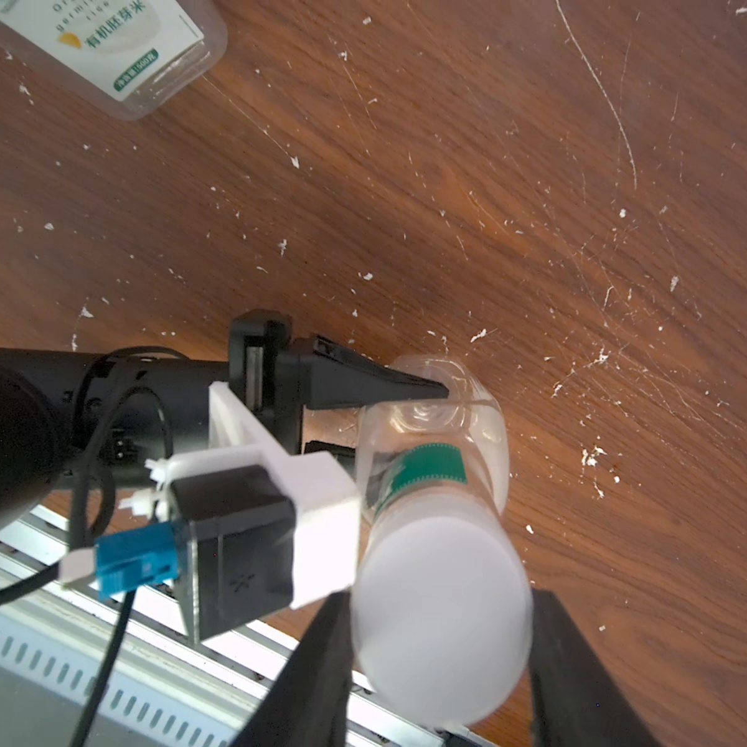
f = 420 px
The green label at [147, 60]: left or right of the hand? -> Left.
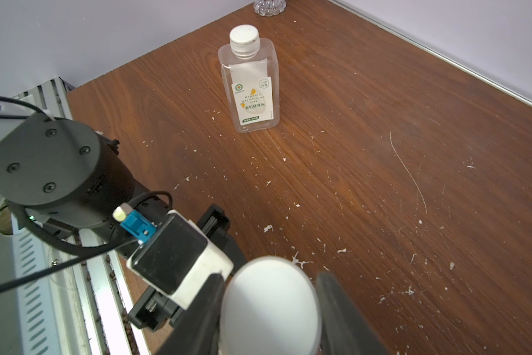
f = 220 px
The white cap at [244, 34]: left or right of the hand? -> Left.
